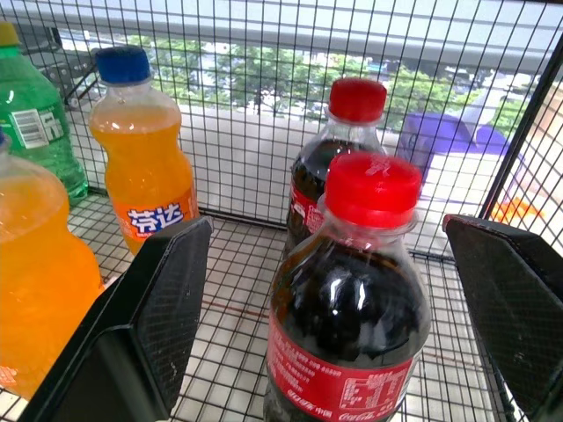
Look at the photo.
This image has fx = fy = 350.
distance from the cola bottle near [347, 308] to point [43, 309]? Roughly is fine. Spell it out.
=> One hundred forty-nine millimetres
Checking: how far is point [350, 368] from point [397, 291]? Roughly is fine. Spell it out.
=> Thirty-one millimetres
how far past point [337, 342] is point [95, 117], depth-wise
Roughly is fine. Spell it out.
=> Ninety-four millimetres
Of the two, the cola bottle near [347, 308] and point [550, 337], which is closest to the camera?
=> Point [550, 337]
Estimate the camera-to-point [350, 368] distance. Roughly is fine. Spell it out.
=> One hundred sixteen millimetres
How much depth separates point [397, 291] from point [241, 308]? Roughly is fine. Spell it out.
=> One hundred ninety-one millimetres
